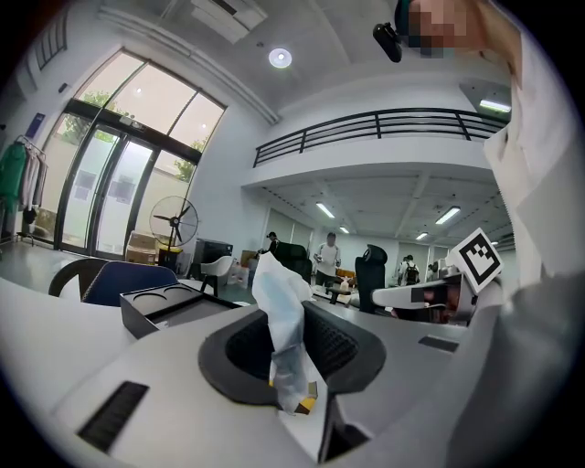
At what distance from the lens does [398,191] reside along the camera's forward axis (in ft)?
7.852

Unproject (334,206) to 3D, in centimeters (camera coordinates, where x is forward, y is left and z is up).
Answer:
(412.0, -138.5, 85.7)

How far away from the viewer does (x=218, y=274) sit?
1306 mm

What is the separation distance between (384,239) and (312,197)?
3798 millimetres

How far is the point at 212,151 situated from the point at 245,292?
334.4 centimetres

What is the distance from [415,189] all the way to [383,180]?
0.678m

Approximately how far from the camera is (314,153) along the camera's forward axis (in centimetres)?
220.2

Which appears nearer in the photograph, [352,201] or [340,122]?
[340,122]

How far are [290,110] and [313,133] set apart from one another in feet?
5.750

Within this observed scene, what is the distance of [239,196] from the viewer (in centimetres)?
350.6

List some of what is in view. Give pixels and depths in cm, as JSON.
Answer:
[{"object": "box", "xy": [171, 306], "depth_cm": 24.1}]

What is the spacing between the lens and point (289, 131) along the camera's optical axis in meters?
3.221

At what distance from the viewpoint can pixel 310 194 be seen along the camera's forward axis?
3740mm

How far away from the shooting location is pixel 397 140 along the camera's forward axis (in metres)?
1.410

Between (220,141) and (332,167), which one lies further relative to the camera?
(220,141)

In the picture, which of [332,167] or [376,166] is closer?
[376,166]

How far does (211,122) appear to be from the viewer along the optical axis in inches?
107.33

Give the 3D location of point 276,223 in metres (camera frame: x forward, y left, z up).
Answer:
(4.774, 0.453, 0.355)
